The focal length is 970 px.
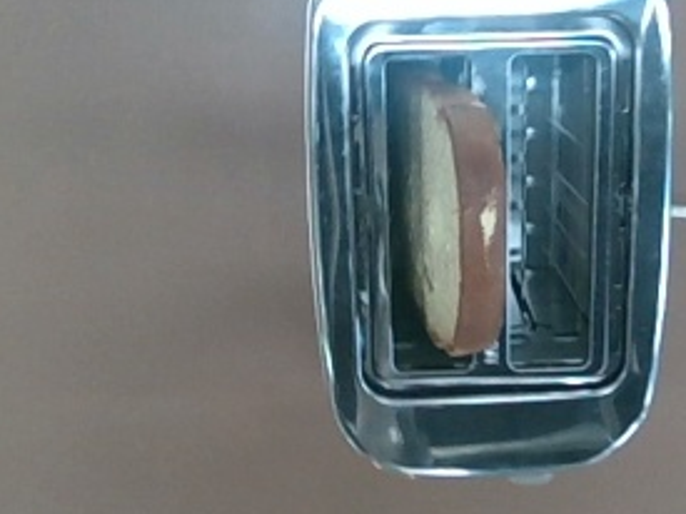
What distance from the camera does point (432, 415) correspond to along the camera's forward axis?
0.435 meters

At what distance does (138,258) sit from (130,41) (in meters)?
0.134

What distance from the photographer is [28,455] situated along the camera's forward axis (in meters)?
0.653

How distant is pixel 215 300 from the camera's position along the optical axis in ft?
2.025

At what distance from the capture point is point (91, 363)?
0.634 m

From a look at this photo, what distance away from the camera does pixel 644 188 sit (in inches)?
15.87

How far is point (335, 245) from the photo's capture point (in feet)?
1.363

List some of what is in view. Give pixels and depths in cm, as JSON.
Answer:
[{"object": "toaster", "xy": [495, 430], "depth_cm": 43.4}]

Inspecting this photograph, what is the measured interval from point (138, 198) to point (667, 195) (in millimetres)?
330

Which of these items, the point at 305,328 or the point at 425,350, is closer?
the point at 425,350

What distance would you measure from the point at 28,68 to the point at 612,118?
359 millimetres

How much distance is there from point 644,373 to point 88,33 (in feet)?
1.218

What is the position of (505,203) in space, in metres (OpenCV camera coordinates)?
(0.060, -0.020, 0.353)

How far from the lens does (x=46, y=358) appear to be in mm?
634

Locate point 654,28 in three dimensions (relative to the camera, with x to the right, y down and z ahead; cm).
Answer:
(12.7, -9.3, 38.2)

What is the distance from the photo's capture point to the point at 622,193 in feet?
1.346

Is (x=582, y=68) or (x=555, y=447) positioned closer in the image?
(x=582, y=68)

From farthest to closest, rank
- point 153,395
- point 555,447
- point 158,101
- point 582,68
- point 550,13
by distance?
point 153,395 > point 158,101 > point 555,447 > point 582,68 > point 550,13
